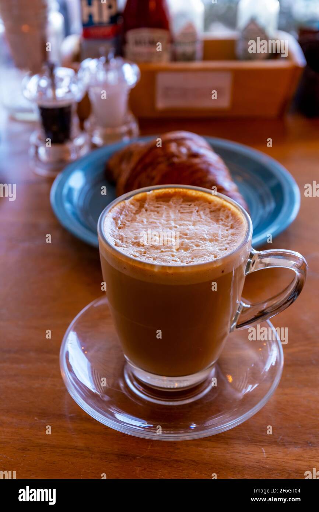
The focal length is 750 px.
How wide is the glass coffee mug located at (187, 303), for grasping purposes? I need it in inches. 4.6 inches
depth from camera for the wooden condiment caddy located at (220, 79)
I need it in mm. 759 millimeters
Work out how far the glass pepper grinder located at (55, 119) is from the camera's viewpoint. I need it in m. 0.691 meters
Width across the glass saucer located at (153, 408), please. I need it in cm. 13.2 centimeters
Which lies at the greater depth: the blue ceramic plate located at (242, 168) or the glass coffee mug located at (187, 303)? the blue ceramic plate
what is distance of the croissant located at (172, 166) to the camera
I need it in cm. 61.1 centimeters
